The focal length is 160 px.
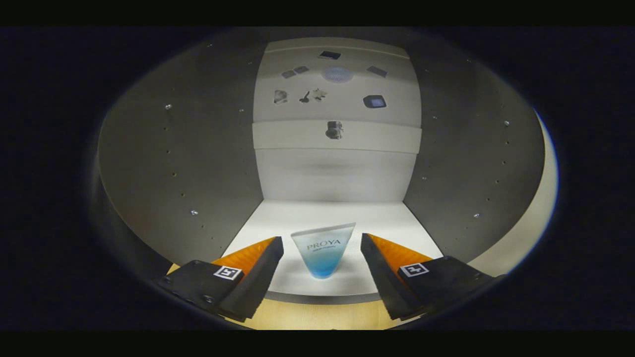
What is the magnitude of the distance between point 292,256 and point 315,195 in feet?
0.686

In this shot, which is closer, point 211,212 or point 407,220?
point 211,212

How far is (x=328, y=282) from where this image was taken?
192 mm

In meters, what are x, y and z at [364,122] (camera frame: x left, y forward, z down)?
(-0.101, 0.347, -0.169)

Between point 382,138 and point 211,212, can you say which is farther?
point 382,138

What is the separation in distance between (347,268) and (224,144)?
0.319 m

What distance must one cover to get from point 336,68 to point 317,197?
0.385 meters

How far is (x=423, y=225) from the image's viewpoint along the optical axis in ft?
0.945

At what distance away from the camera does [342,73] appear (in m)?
0.300

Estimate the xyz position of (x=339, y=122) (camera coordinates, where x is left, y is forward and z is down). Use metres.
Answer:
(-0.042, 0.351, -0.166)

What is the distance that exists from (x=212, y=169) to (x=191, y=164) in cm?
5.0

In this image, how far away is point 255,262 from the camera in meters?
0.095

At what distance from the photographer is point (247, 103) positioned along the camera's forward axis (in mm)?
300

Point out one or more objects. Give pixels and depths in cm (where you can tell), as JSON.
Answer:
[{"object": "cabinet floor", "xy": [327, 211], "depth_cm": 37.3}, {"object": "tube", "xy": [322, 251]}]

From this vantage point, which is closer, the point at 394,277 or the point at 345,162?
the point at 394,277

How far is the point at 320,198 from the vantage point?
0.422 meters

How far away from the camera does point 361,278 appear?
7.77 inches

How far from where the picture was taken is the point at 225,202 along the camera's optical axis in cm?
26.0
